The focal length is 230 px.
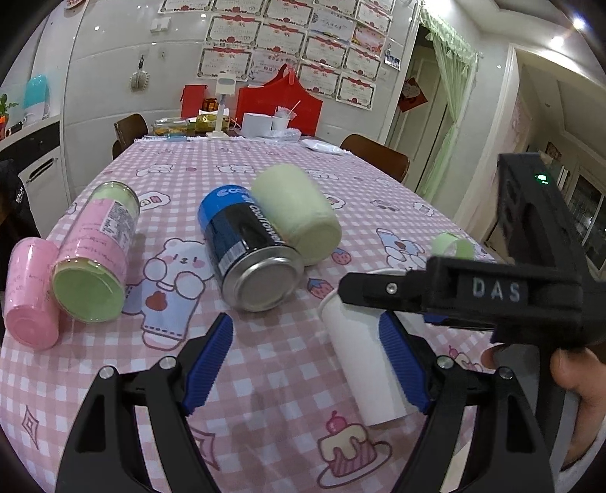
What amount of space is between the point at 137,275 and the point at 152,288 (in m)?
0.025

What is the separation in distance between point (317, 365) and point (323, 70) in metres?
1.443

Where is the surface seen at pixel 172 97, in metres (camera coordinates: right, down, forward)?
(-0.678, -0.791, 0.845)

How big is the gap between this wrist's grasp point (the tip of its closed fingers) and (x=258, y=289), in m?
0.044

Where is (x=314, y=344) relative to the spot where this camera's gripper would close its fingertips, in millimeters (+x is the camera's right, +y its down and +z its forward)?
(7, 36, 39)

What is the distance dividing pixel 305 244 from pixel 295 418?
145 mm

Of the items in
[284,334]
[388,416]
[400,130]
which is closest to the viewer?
[388,416]

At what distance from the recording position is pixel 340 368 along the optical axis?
157mm

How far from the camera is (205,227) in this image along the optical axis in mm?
188

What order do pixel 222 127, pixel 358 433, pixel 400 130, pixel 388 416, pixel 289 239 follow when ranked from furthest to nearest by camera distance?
pixel 400 130, pixel 222 127, pixel 289 239, pixel 358 433, pixel 388 416

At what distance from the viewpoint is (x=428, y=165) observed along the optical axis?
1972mm

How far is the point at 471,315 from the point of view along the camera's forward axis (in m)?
0.066

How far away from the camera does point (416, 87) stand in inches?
66.64

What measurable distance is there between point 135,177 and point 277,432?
44.4 cm

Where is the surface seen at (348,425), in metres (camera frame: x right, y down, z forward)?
(0.028, 0.112, 0.121)

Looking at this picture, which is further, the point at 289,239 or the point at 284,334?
the point at 289,239

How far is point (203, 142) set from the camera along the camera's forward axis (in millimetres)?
597

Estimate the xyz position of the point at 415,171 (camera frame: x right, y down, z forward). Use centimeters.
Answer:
(111.0, -82.5, 208.3)

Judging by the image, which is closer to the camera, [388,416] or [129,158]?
[388,416]

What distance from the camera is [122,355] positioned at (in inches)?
4.52

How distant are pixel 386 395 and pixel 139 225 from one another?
0.969ft

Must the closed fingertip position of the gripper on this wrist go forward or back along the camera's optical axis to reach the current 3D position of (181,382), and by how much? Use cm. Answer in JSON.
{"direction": "back", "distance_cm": 6.6}

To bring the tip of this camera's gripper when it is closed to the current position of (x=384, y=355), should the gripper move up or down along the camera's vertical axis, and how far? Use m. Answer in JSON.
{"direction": "down", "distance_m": 0.020}

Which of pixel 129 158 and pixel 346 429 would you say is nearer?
pixel 346 429

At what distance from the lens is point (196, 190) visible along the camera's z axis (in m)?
0.331

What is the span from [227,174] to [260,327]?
1.108 ft

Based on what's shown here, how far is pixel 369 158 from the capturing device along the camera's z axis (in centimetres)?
96.5
